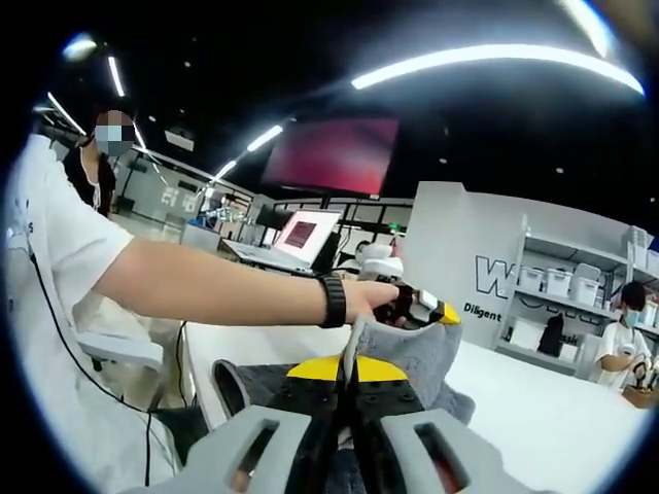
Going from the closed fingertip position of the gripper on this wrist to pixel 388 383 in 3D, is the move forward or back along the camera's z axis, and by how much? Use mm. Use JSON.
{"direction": "back", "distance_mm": 48}

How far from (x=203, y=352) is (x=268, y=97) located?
11.025 ft

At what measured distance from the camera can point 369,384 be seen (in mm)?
80

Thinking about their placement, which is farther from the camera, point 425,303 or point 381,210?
point 381,210

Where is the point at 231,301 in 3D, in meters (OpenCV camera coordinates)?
(-0.111, 0.044, 0.196)

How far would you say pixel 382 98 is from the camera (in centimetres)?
204.5

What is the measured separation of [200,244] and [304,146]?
3.00 m

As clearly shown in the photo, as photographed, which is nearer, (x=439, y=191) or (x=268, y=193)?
(x=439, y=191)

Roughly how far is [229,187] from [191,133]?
7.301ft

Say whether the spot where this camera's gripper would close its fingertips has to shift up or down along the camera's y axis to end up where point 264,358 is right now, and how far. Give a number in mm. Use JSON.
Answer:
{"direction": "down", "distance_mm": 109}

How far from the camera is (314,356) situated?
1.253ft

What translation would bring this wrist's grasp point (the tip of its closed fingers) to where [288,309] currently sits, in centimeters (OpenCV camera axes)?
(-6.8, 0.1, 9.9)

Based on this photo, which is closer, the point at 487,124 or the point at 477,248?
the point at 487,124

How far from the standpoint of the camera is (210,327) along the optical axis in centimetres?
32.9

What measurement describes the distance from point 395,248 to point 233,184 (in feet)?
16.77

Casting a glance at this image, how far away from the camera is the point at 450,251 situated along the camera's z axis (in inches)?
103.86

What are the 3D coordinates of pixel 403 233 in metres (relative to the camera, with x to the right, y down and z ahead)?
(1.130, -0.441, 3.860)

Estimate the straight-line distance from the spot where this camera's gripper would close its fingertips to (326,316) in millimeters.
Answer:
126

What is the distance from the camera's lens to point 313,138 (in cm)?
83.9

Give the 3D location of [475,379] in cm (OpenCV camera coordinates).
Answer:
(35.9, 32.8, 43.4)

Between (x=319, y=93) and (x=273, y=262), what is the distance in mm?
2641

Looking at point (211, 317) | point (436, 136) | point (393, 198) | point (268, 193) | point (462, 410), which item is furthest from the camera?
point (268, 193)

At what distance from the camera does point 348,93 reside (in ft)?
6.92

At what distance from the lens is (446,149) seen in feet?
7.93

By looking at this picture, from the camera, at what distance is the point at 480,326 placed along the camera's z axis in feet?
7.21

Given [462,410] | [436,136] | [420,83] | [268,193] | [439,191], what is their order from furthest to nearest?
1. [268,193]
2. [439,191]
3. [436,136]
4. [420,83]
5. [462,410]

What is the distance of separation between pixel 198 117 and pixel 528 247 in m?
5.58
